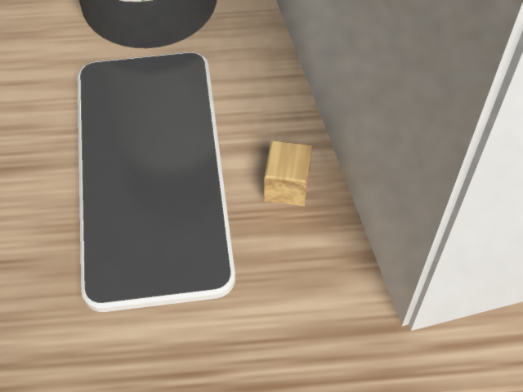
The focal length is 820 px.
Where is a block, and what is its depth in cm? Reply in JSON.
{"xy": [288, 172], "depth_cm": 42.5}
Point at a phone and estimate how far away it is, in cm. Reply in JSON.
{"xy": [150, 184], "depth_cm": 44.2}
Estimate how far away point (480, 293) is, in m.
0.389
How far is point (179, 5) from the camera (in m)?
0.482
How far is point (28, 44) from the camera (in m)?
0.506
